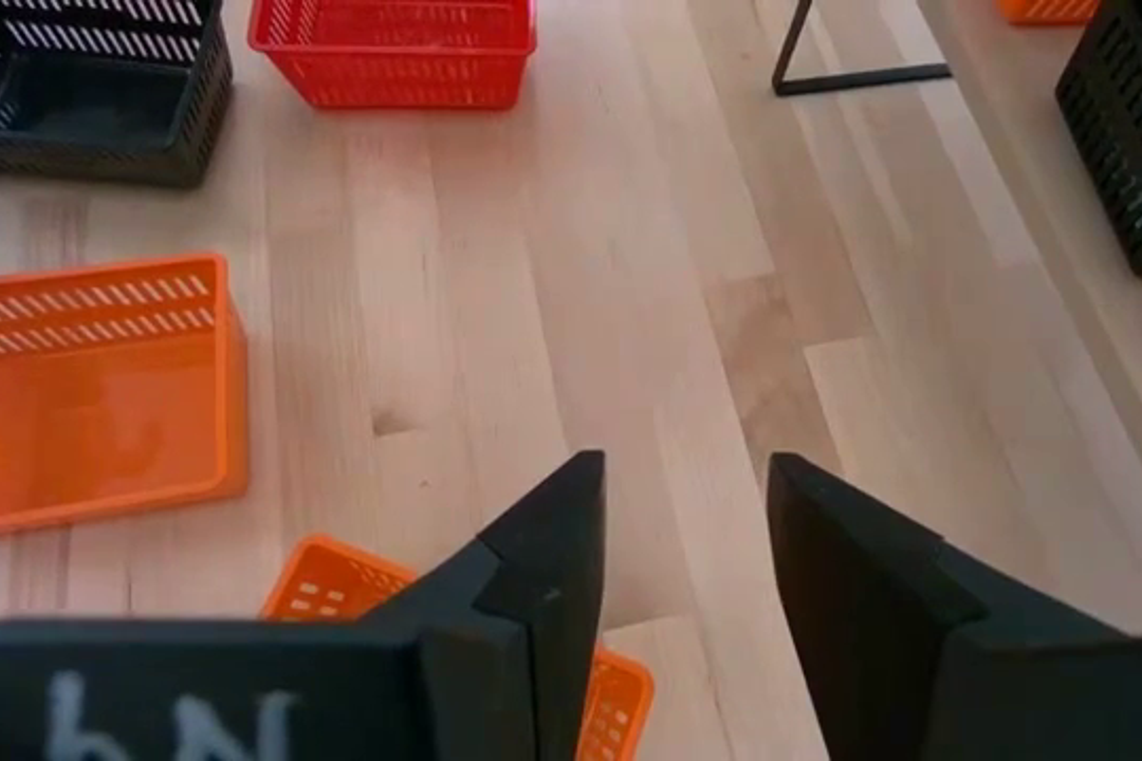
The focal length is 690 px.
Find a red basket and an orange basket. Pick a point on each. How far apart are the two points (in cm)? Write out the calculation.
Red basket: at (369, 53), depth ≈ 37.8 cm
Orange basket: at (96, 402), depth ≈ 34.4 cm
Offset across the image ≈ 23.0 cm
Depth offset = 37.8 - 34.4 = 3.4 cm
Distance = sqrt(offset across the image^2 + depth offset^2) = sqrt(23.0^2 + 3.4^2) = 23.2 cm
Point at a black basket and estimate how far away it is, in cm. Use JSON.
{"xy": [85, 81], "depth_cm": 41.6}
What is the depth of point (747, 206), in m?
0.426
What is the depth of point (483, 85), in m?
0.409
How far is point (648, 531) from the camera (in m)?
0.347
